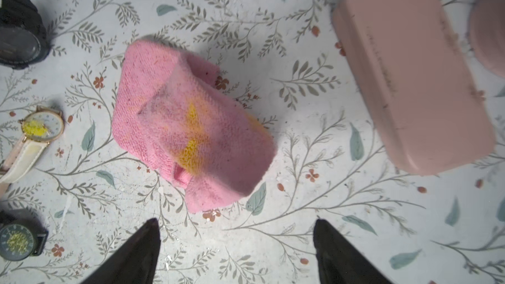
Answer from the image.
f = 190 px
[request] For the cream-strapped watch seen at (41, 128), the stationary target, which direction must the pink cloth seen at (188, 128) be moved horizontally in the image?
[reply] Left.
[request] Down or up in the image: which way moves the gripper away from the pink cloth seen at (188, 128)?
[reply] Down.
